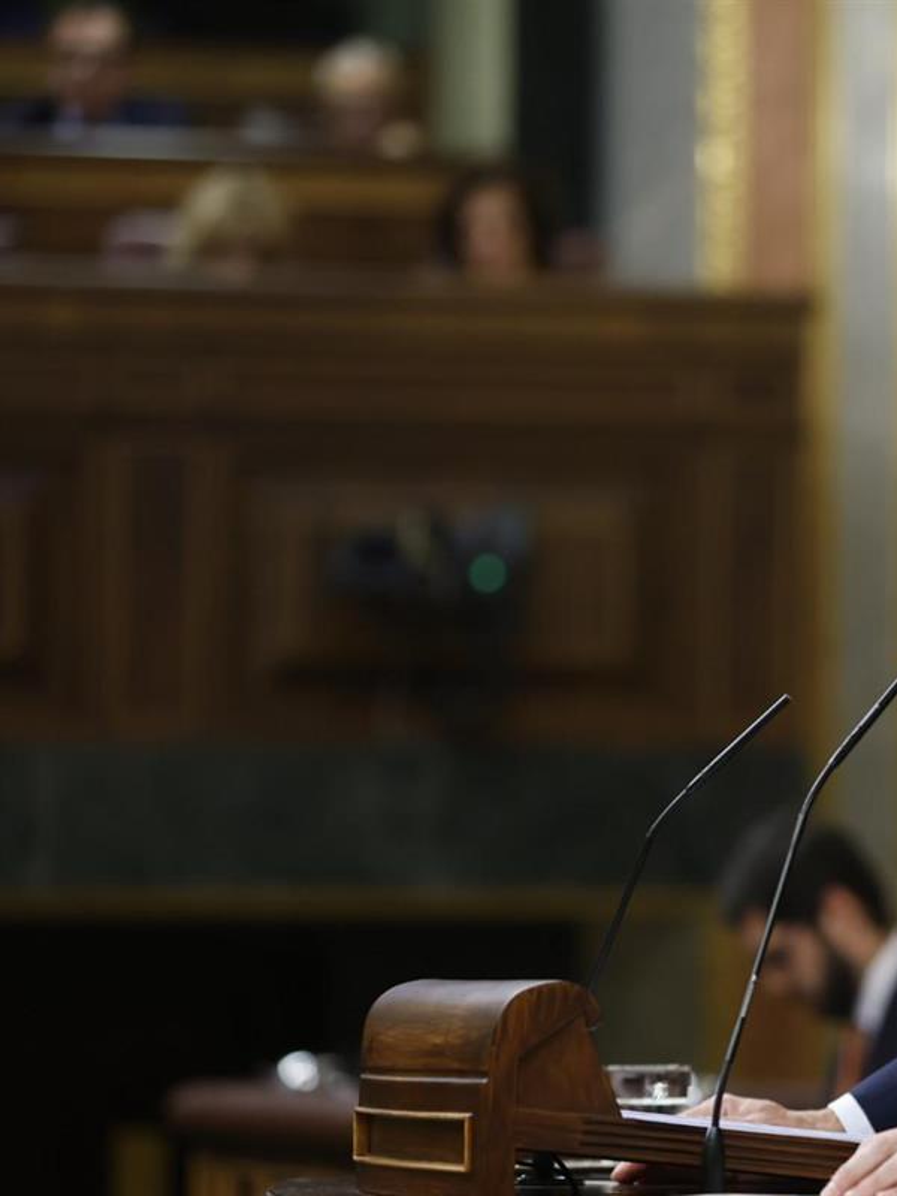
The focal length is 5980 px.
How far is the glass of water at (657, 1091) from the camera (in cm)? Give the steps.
Edges: (611, 1087), (698, 1087)
Physical size: about 6.9 cm
Size in pixels = 698 - 611 = 87 px
Distance = focal length * physical size / size in pixels = 5980 * 6.9 / 87 = 474.3 cm
